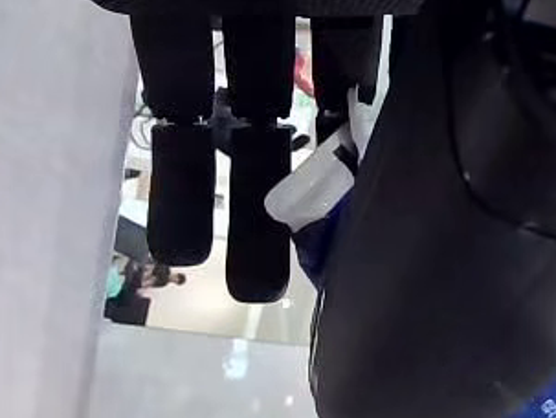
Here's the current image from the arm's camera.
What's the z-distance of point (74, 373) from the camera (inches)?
19.0 inches.
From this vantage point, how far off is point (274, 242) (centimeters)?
13.7 centimeters.
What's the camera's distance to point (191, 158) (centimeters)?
14.0 centimeters.
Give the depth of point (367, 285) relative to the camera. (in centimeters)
6.9 centimeters.
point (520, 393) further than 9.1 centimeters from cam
No.
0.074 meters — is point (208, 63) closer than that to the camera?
No.
